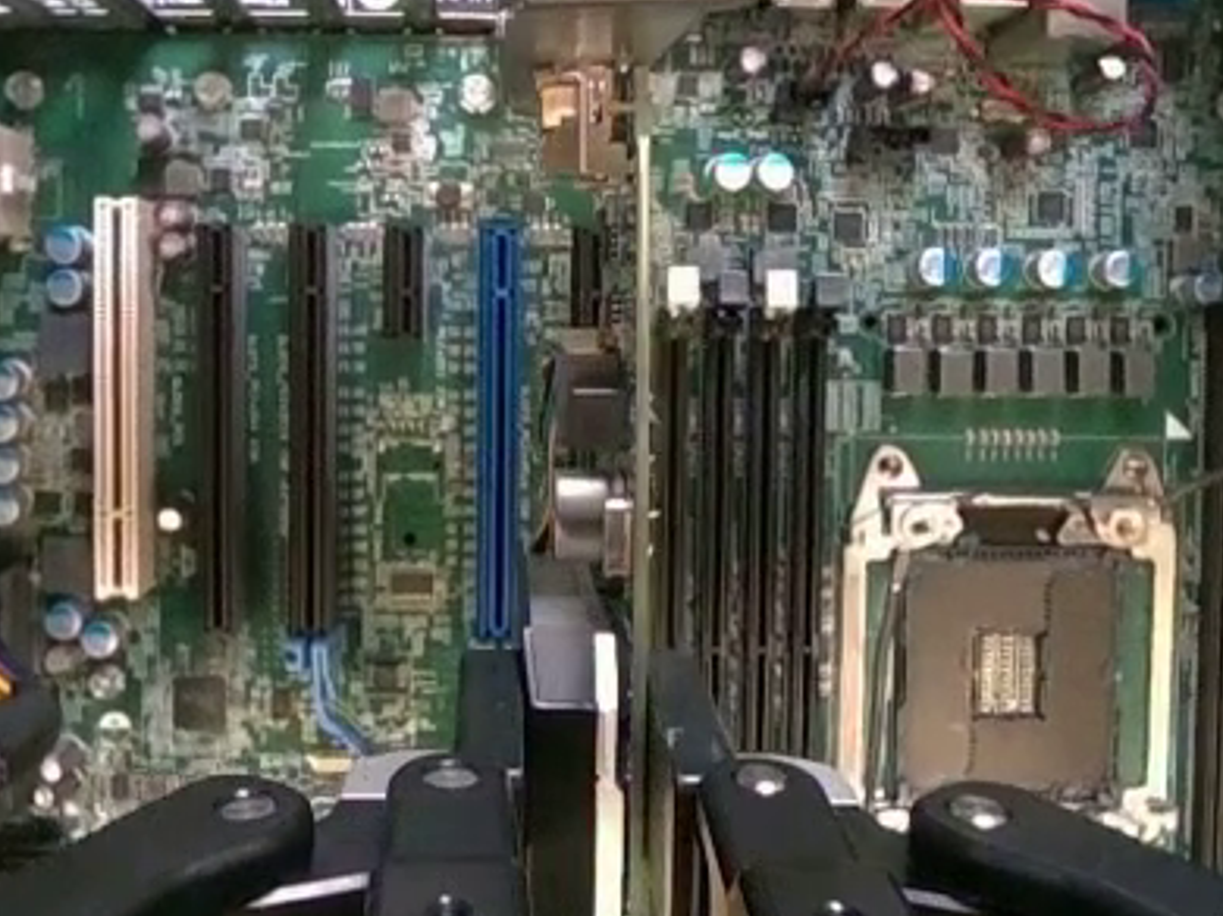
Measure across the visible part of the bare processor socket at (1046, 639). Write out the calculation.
True span: about 7.6 cm
Edges: (843, 636), (1175, 642)
Apparent span = sqrt((1175 - 843)^2 + (642 - 636)^2) = 332 px
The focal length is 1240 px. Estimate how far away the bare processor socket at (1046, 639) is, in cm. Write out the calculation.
Depth = focal length * true span / apparent span = 1240 * 7.6 / 332 = 28.4 cm
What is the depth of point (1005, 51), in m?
0.265
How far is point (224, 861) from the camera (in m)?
0.096
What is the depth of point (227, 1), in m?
0.252
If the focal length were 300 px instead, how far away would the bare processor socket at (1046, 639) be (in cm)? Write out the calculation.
Depth = focal length * true span / apparent span = 300 * 7.6 / 332 = 6.9 cm
